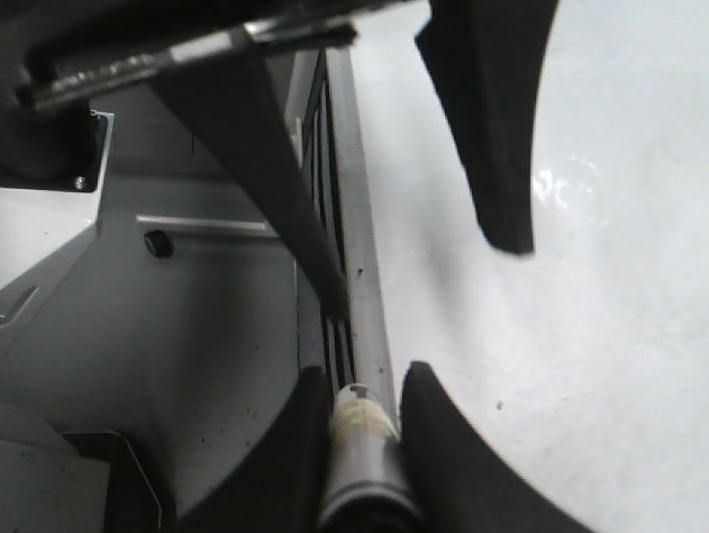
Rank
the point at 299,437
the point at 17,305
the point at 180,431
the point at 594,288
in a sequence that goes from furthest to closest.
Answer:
the point at 180,431
the point at 17,305
the point at 594,288
the point at 299,437

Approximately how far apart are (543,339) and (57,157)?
34.6 cm

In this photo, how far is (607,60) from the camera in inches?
11.12

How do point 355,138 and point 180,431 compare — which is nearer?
point 355,138

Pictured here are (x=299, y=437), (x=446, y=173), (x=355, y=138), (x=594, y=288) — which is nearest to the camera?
(x=299, y=437)

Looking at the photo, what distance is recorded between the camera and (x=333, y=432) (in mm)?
92

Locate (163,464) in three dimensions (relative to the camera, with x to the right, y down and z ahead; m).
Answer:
(-0.351, 0.364, 1.028)

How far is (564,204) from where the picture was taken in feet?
0.869

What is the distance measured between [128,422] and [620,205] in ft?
3.382

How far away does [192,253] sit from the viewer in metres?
1.278

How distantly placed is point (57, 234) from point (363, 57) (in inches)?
10.32

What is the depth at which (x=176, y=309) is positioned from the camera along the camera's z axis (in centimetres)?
121.1

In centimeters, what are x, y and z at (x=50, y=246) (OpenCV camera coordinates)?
(-22.7, -1.5, 41.6)

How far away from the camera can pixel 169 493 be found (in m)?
1.004

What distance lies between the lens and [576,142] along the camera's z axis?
27.4 cm

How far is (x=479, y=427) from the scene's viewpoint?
240mm

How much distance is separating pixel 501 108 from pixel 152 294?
1.195 meters

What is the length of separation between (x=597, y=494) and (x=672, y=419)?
0.130 feet

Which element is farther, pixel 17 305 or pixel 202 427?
pixel 202 427

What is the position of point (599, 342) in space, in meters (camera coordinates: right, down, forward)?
(0.102, 0.032, 0.231)

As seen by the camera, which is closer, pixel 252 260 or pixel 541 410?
pixel 541 410

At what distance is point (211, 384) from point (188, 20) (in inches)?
43.13

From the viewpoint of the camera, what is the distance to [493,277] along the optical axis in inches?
10.64
